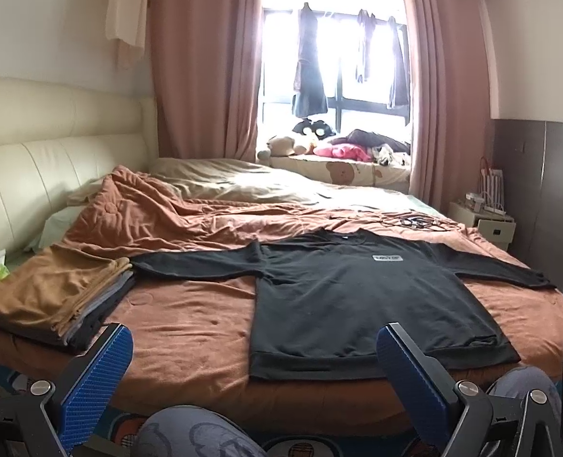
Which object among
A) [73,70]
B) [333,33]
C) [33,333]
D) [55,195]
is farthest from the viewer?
[333,33]

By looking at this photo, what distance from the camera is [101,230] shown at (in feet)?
2.543

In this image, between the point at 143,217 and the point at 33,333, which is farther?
the point at 143,217

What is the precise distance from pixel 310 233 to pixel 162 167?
101.5cm

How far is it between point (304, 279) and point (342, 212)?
0.673m

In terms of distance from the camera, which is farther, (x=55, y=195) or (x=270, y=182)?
(x=270, y=182)

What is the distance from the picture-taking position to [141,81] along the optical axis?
5.789ft

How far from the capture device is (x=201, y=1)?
1.559 metres

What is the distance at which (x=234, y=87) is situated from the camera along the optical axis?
5.809 ft

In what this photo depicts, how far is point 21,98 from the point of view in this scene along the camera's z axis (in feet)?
2.154

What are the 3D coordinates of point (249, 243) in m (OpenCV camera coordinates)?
(-0.099, 0.047, 0.918)

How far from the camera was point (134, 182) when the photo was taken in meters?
1.049

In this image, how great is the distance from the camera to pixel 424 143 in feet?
6.049

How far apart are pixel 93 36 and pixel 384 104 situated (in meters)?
2.423

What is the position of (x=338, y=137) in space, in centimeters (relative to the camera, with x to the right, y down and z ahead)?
(46.5, -73.3, 226.9)

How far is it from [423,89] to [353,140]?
72.1 cm

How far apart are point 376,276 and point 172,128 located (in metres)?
1.687

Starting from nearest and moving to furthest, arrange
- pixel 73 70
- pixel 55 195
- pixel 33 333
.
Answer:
pixel 33 333
pixel 55 195
pixel 73 70

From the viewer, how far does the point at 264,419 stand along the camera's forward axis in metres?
0.372

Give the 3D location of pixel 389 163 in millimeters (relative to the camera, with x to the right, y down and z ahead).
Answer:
(804, -484, 2045)

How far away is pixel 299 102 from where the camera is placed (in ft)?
7.196

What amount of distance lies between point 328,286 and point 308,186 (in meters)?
1.027

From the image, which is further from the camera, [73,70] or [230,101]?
[230,101]
